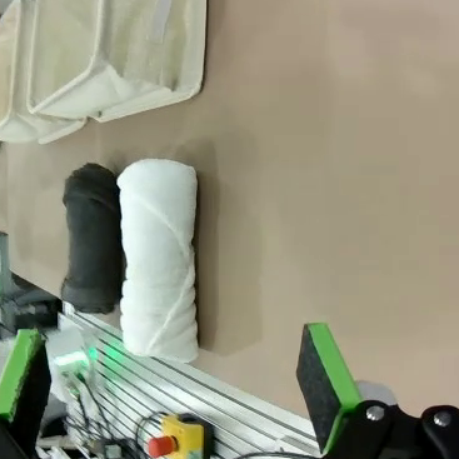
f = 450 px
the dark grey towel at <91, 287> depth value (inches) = 23.9
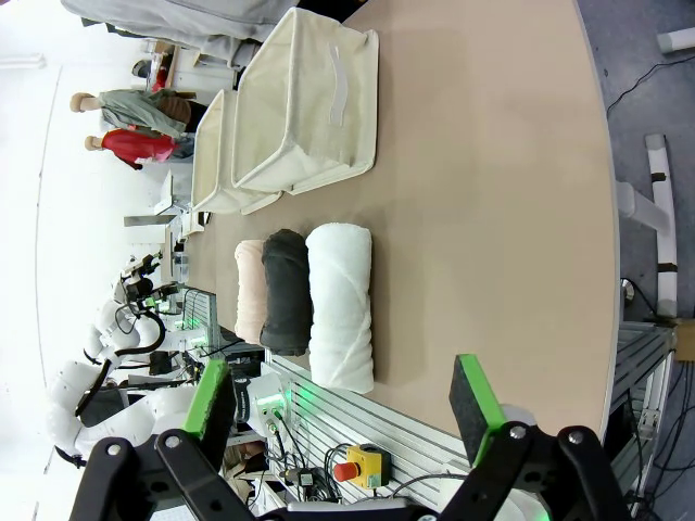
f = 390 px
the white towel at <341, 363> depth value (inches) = 18.3
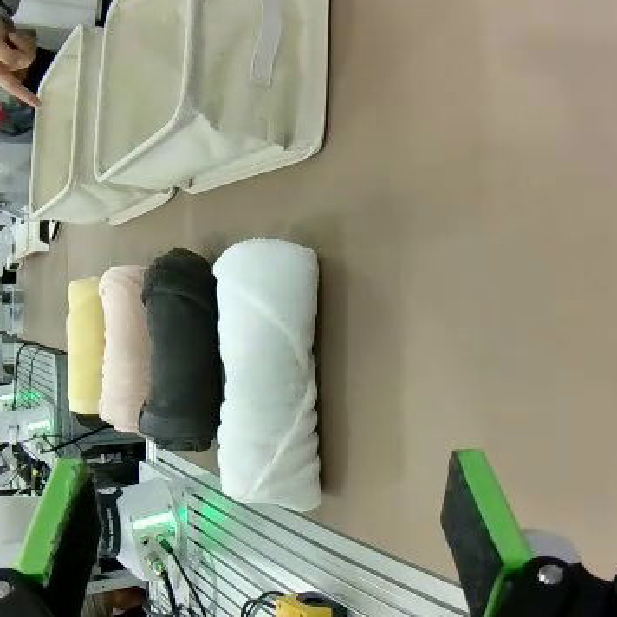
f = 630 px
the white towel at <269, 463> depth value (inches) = 18.3
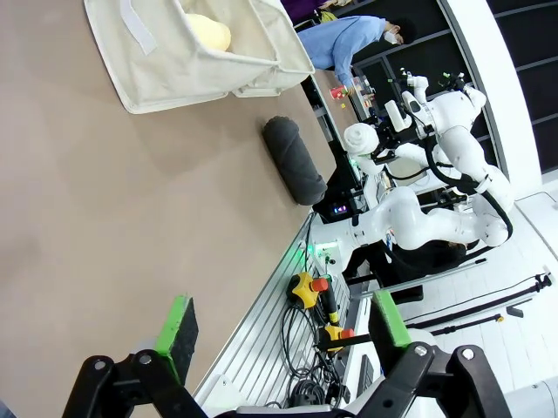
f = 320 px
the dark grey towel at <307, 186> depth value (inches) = 27.3
